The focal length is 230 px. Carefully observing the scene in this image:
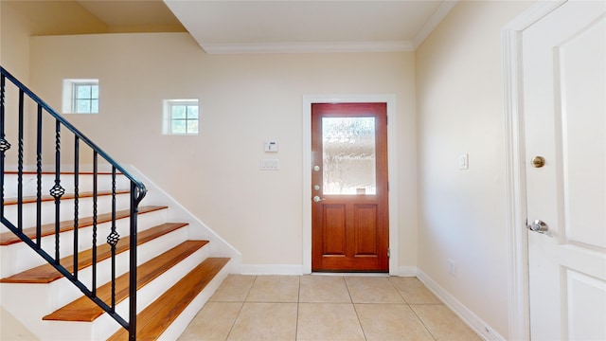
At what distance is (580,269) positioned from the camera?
3.64 ft

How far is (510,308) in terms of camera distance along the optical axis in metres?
1.46

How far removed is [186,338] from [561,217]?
2368 millimetres

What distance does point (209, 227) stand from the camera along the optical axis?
2.74 m

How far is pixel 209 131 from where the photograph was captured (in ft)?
9.09

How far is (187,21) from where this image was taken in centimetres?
232

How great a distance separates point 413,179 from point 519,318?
1.50 metres

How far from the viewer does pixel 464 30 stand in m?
1.87

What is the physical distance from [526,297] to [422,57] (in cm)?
229

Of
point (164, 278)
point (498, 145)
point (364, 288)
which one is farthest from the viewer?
point (364, 288)

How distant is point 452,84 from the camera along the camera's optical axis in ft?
6.64

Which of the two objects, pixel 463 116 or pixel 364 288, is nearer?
pixel 463 116

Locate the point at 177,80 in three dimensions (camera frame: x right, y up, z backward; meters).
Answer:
(-1.50, 1.08, -2.80)

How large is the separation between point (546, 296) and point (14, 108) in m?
4.97

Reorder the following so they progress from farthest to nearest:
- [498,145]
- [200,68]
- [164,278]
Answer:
[200,68] → [164,278] → [498,145]

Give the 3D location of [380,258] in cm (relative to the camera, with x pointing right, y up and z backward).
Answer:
(88, -100, -268)

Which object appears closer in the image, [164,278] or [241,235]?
[164,278]

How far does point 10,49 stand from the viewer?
2656 mm

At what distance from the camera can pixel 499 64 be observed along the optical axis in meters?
1.52

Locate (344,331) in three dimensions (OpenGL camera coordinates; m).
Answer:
(0.30, -1.18, -1.72)

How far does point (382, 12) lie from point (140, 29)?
3287 mm

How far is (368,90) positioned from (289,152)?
3.86 feet
